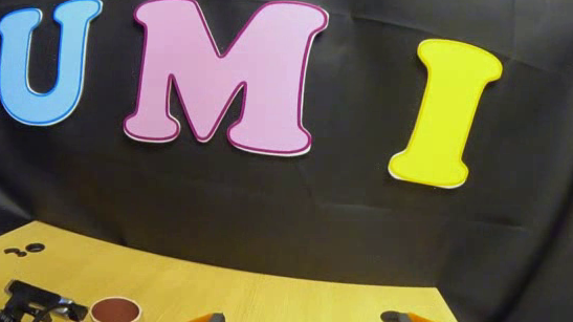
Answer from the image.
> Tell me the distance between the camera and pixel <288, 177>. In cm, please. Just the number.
61.3
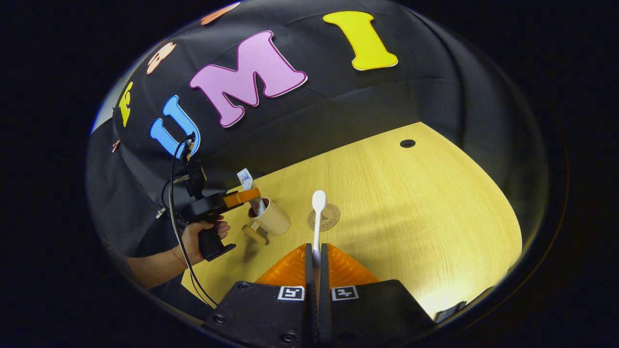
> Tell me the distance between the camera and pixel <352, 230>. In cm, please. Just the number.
29.8
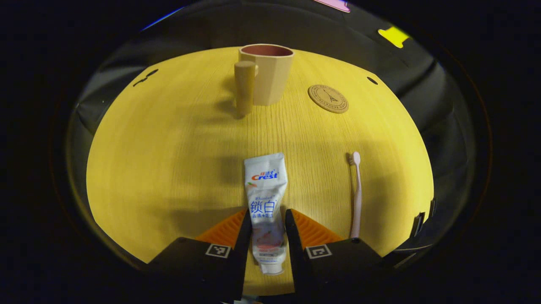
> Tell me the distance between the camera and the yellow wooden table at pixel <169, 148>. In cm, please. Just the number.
15.9
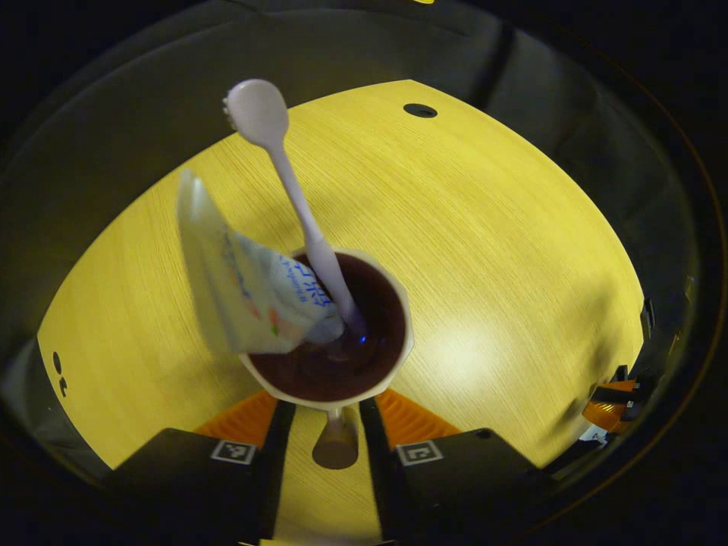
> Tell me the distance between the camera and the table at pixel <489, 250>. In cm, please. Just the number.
22.6
